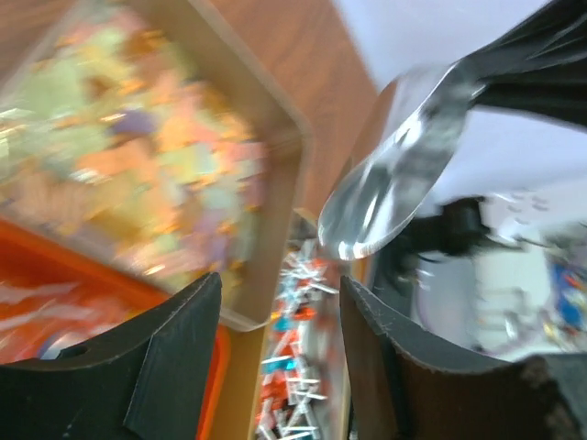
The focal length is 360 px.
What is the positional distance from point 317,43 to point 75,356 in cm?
52.6

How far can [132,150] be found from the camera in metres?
0.233

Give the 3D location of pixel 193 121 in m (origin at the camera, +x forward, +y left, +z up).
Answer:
(0.281, 0.083, 0.080)

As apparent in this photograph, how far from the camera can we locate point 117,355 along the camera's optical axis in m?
0.068

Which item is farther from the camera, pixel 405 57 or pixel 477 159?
pixel 477 159

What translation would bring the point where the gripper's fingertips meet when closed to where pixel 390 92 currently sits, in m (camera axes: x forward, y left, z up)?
(0.012, -0.049, 0.083)

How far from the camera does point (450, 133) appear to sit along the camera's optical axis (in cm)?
17.8

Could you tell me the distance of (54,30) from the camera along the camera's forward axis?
21.1 cm

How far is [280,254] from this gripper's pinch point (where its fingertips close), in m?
0.124

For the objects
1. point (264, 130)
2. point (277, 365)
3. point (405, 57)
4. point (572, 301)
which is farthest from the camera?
point (572, 301)

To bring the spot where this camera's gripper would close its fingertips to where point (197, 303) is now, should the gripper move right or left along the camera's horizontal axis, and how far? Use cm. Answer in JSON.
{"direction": "left", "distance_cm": 2.3}

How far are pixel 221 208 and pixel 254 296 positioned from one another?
0.076m

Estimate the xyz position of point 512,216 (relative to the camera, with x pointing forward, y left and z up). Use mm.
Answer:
(483, -290, 8)

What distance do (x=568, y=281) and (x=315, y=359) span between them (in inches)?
109.27

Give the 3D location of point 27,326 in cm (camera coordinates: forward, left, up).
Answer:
(17.3, 13.3, -5.1)

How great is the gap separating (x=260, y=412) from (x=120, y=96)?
25.1 cm

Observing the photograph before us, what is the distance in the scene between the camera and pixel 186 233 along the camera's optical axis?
0.258 metres

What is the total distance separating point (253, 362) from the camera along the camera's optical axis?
0.243m

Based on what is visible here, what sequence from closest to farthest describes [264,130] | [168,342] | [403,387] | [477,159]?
[403,387]
[168,342]
[264,130]
[477,159]

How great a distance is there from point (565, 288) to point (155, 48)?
2.952 m

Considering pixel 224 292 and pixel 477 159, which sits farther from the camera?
pixel 477 159

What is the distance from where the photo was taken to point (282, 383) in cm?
30.4

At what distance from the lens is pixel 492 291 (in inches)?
37.43

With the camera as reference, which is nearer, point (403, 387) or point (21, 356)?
point (403, 387)

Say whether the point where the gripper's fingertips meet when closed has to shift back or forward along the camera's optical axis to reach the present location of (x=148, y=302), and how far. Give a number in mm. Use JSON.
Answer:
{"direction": "forward", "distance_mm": 40}

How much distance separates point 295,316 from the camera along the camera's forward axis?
340 mm

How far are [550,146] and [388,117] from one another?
77.5 cm
